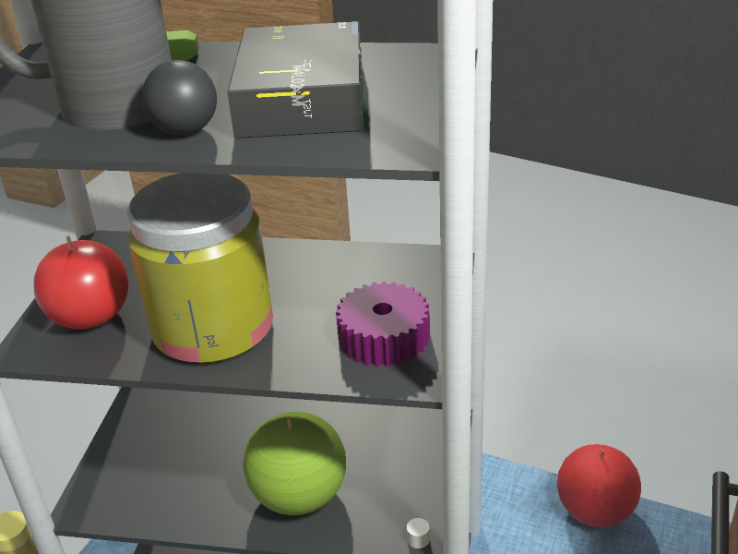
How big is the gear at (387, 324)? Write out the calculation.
Actual size ≈ 5.8 cm
Endpoints: (337, 324), (429, 324)
Size in pixels = 429 − 337 = 92 px
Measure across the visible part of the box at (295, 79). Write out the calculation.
Actual size ≈ 7.0 cm
Endpoints: (230, 83), (362, 76)
Size in pixels = √((362 − 230)² + (83 − 76)²) = 132 px
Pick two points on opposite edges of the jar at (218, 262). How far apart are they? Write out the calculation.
Actual size ≈ 7.8 cm
Endpoints: (138, 279), (264, 254)
Size in pixels = √((264 − 138)² + (279 − 254)²) = 128 px
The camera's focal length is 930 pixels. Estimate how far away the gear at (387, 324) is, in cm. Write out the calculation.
Distance = focal length × actual size / size in pixels = 930 × 5.8 / 92 = 58.6 cm
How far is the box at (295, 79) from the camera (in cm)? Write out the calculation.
Distance = focal length × actual size / size in pixels = 930 × 7.0 / 132 = 49.3 cm
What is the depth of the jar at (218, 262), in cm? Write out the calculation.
Distance = focal length × actual size / size in pixels = 930 × 7.8 / 128 = 56.7 cm
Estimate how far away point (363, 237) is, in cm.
291.1
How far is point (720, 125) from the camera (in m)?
2.834
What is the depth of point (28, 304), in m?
2.717
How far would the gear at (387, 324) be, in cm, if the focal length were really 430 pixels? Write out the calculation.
Distance = focal length × actual size / size in pixels = 430 × 5.8 / 92 = 27.1 cm
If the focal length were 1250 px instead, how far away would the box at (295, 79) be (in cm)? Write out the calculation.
Distance = focal length × actual size / size in pixels = 1250 × 7.0 / 132 = 66.3 cm
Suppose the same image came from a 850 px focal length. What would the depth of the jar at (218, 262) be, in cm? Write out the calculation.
Distance = focal length × actual size / size in pixels = 850 × 7.8 / 128 = 51.8 cm
